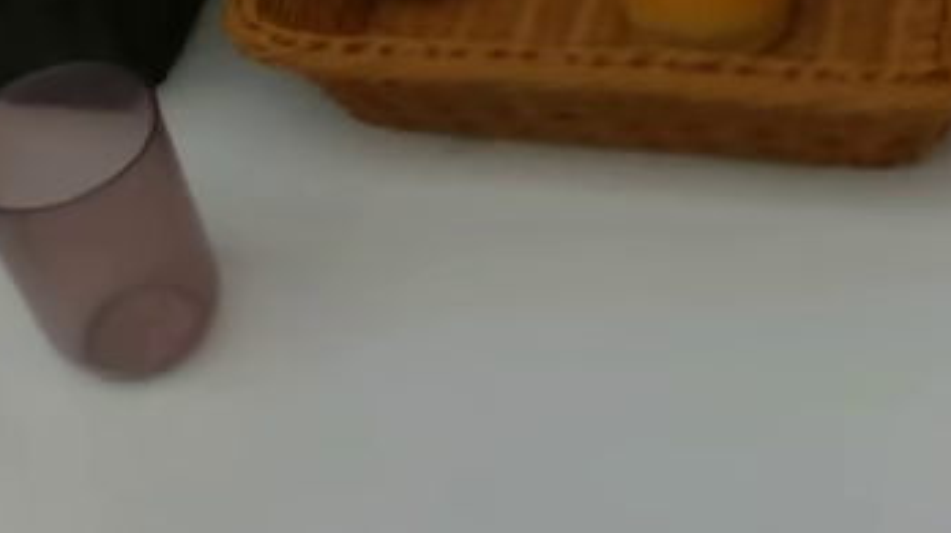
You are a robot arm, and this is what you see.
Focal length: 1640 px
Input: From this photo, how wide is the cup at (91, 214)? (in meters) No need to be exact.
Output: Probably around 0.06 meters.
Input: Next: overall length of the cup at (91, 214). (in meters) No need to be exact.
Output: Approximately 0.11 meters.
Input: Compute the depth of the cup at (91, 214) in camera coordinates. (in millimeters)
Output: It's about 517 millimeters away.
